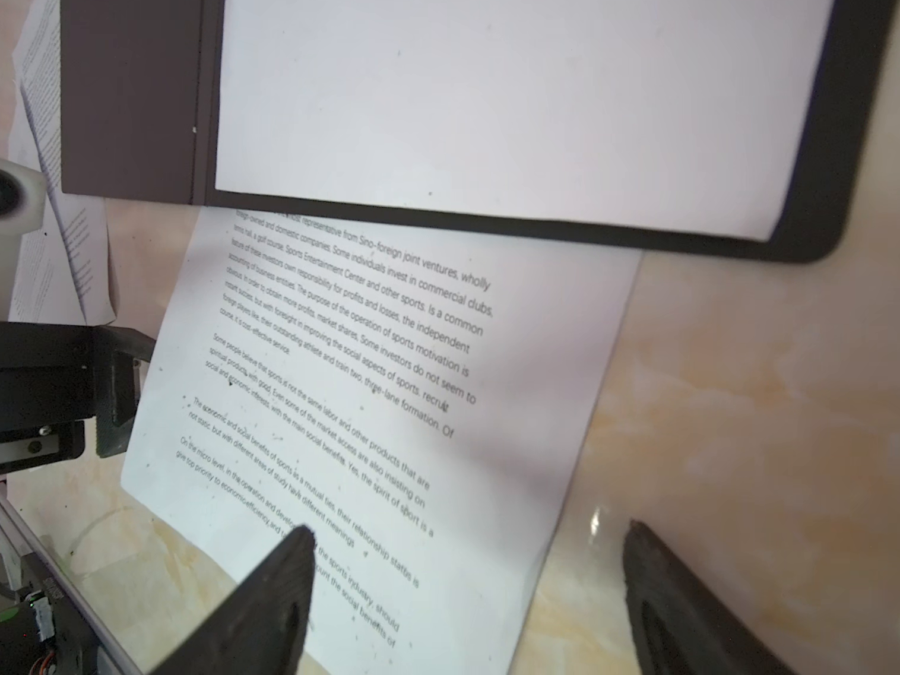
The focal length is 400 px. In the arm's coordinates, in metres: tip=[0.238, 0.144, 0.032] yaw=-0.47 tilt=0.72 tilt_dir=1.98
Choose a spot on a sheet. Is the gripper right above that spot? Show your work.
Sheet: at (376, 369)
Going straight down, the gripper lands at: (507, 506)
Offset right in the picture: about -0.051 m
Offset up in the picture: about 0.032 m
Picture right, in the arm's axes = (cos(yaw), sin(yaw)) = (cos(-0.47), sin(-0.47)) = (0.892, -0.453)
Picture up, in the arm's axes = (-sin(yaw), cos(yaw)) = (0.453, 0.892)
Move = offset right * picture right + offset up * picture up = -0.051 * (0.892, -0.453) + 0.032 * (0.453, 0.892) = (-0.031, 0.052) m
New position = tip + move = (0.238, 0.144) + (-0.031, 0.052) = (0.207, 0.196) m
Length of the move = sqrt((-0.031)^2 + 0.052^2) = 0.061 m
Lined up (within 0.02 m)? 0.061 >= 0.02, so no
